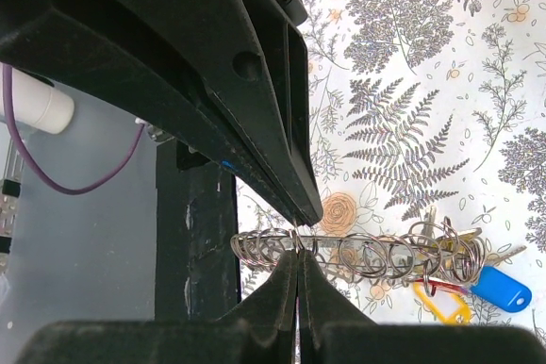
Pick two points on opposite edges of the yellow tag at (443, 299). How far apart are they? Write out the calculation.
Physical size ≈ 1.9 cm
Edge pixels: (432, 311), (450, 293)
Size in pixels = √((450 − 432)² + (311 − 293)²) = 25 px
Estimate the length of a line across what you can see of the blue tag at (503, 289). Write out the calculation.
Physical size ≈ 2.1 cm
Edge pixels: (494, 305), (510, 278)
Size in pixels = √((510 − 494)² + (305 − 278)²) = 31 px
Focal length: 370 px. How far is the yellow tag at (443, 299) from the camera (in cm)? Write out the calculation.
Depth = focal length × physical size / size in pixels = 370 × 1.9 / 25 = 28.1 cm
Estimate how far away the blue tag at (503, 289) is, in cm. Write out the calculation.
Depth = focal length × physical size / size in pixels = 370 × 2.1 / 31 = 25.1 cm
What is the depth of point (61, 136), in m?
0.66
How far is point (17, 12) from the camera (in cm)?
7.5
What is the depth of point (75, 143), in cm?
62.4
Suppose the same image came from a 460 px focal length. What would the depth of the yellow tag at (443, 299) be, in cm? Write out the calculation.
Depth = focal length × physical size / size in pixels = 460 × 1.9 / 25 = 35.0 cm
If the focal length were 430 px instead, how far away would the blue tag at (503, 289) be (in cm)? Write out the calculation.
Depth = focal length × physical size / size in pixels = 430 × 2.1 / 31 = 29.1 cm
